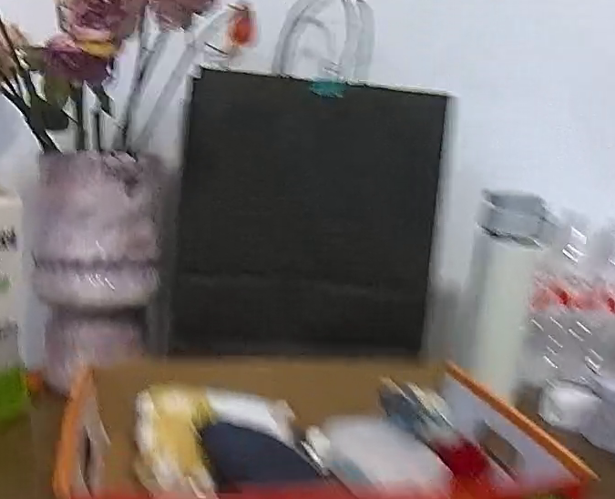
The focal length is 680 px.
Point (272, 8) sits 72.3 centimetres from the camera.
The camera sees point (593, 180) at a depth of 80.2 centimetres.
Point (147, 281) lies at roughly 64.9 centimetres from the camera.
From where the picture was taken, point (354, 219) is about 65.8 centimetres away.
Measured in 3D, the distance from point (349, 125) to point (354, 219) is 9.2 centimetres.
In the real scene, point (272, 8) and point (593, 180) are separated by 43.6 centimetres, point to point.
Measured point to point, point (446, 398) and point (371, 347) are 10.4 centimetres apart.
Along the camera's viewing axis, point (371, 347) is 67.5 centimetres out.
